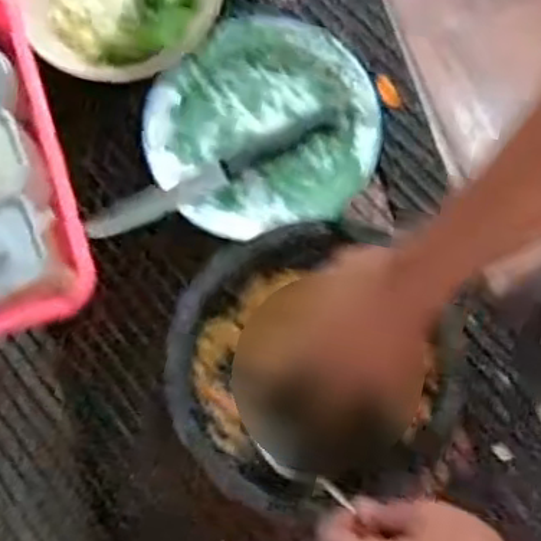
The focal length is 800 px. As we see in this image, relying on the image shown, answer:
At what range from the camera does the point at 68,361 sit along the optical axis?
2.502 feet

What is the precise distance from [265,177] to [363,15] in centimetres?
19.9

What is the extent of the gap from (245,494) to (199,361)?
11.3cm

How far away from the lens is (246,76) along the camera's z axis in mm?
788

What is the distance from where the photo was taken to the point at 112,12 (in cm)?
77.7

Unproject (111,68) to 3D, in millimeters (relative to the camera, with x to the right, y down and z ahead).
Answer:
(-147, -189, 760)

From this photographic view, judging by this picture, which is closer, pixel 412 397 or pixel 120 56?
pixel 412 397

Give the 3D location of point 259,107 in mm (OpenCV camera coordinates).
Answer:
(-10, -158, 777)

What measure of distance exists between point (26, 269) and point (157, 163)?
16.3 cm

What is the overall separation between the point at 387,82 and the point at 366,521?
1.392 ft

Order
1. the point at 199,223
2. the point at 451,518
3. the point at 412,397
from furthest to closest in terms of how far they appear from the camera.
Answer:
the point at 199,223, the point at 412,397, the point at 451,518

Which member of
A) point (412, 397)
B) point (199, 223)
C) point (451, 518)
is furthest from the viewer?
point (199, 223)

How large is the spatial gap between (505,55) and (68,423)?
1.147 m

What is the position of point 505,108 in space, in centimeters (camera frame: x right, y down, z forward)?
(45.4, -31.2, 150.6)

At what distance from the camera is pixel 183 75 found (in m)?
0.787

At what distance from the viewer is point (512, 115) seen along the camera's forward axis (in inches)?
59.05

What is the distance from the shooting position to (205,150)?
0.764 meters

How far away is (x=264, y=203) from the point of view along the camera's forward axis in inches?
29.44

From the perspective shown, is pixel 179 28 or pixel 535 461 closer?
pixel 535 461

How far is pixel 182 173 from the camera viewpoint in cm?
75.7

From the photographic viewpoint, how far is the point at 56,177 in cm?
71.7

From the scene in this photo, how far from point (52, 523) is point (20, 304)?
19.6 cm

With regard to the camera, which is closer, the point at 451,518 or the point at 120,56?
the point at 451,518
